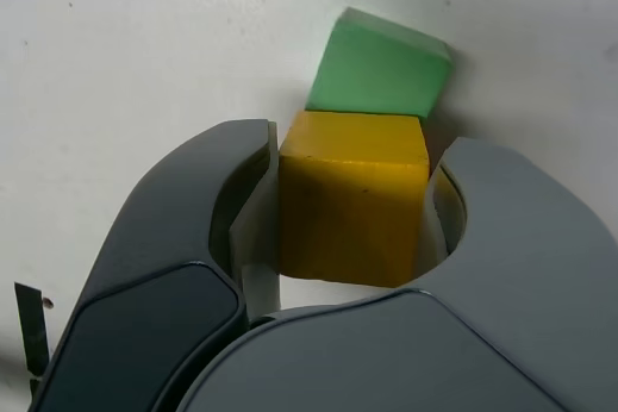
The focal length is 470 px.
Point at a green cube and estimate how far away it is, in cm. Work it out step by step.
Position in the image: (378, 68)
Opposite edges: (323, 56), (439, 97)
Size in pixels = √((439 − 323)² + (97 − 56)²) = 123 px
True size ≈ 4.0 cm
Depth = focal length × true size ÷ size in pixels = 470 × 4.0 ÷ 123 = 15.3 cm
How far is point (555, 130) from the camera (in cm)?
18.3
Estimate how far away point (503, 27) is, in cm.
17.2
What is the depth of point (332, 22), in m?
0.186
